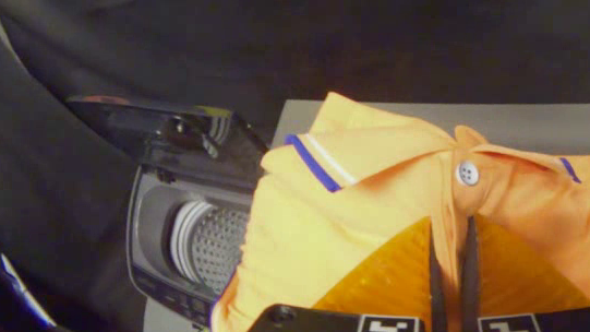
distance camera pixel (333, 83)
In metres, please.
0.746 m

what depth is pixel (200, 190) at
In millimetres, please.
618 mm

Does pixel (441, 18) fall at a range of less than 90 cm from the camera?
yep

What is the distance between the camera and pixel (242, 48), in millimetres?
702 mm

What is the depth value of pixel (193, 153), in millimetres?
486 mm

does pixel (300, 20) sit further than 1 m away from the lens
nope

